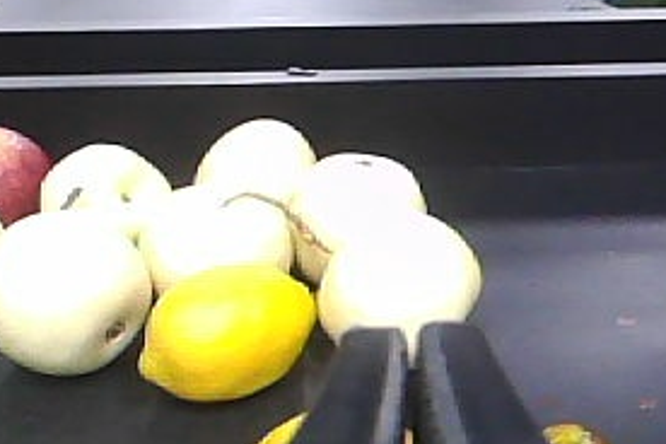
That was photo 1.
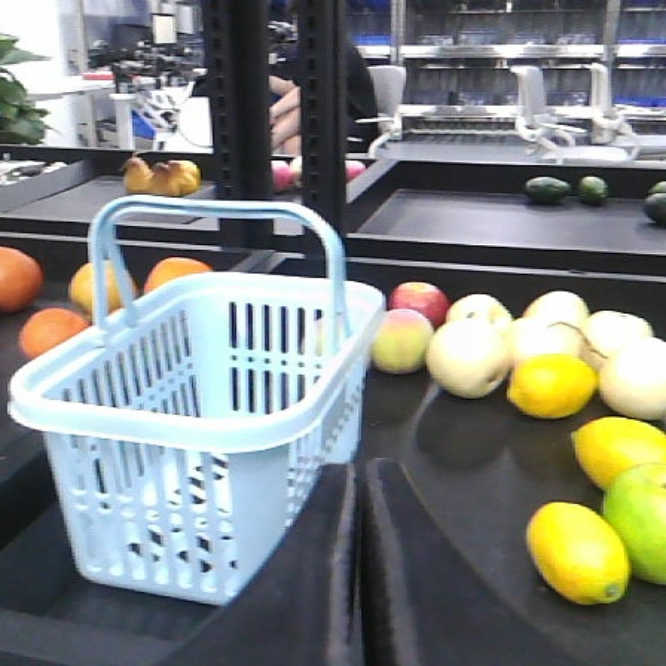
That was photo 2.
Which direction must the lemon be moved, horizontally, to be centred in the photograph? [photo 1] right
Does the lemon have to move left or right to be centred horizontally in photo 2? left
